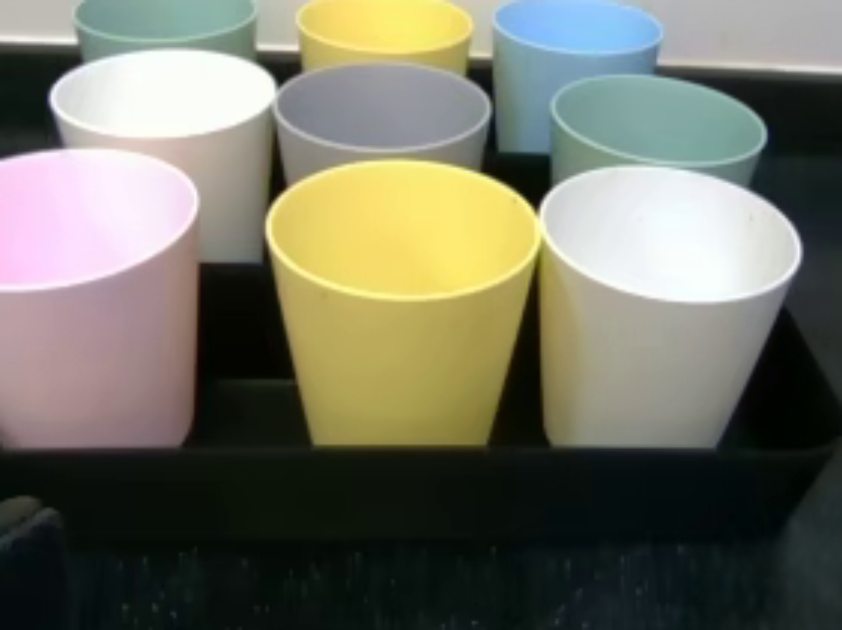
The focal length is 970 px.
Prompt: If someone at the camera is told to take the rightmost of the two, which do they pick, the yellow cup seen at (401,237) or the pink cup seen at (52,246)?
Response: the yellow cup

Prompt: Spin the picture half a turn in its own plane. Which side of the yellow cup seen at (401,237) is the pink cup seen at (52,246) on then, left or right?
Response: right

